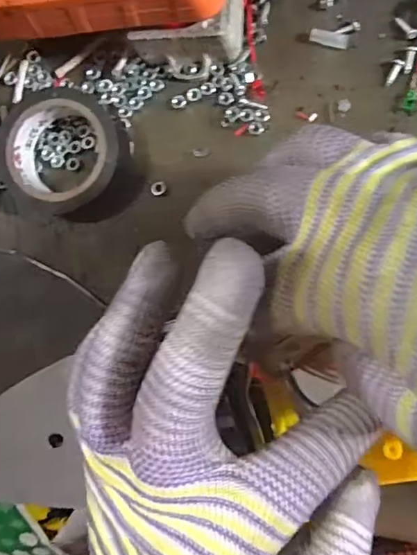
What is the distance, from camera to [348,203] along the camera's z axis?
13.5cm

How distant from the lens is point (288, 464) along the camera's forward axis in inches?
6.33

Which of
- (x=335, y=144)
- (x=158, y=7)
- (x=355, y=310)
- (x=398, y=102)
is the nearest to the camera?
(x=355, y=310)

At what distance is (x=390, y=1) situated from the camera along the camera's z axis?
230 millimetres

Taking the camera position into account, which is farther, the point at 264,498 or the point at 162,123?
the point at 162,123

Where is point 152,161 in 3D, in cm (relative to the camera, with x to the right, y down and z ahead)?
(-2.9, -6.2, 25.7)

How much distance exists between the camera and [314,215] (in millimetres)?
140

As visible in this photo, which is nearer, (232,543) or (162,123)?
(232,543)

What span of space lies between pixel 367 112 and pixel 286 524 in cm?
18.2

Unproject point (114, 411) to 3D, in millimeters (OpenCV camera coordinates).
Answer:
(-28, 40, 159)

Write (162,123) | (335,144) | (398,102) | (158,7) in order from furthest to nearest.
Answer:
1. (162,123)
2. (398,102)
3. (158,7)
4. (335,144)

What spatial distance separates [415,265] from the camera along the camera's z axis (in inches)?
4.55

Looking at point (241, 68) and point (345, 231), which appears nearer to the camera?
point (345, 231)

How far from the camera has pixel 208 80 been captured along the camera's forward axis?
0.808ft

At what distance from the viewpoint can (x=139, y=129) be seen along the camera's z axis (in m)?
0.259

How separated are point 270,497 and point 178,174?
0.157 meters

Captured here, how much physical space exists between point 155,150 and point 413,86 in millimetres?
137

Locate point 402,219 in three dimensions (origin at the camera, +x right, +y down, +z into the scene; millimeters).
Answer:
(50, -15, 122)

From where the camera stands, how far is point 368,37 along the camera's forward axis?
0.233 metres

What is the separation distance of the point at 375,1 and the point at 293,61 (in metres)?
0.053

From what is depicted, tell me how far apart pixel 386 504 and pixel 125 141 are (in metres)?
0.216

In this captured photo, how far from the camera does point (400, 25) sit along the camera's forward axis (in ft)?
0.749

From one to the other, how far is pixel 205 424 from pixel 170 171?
0.479 feet
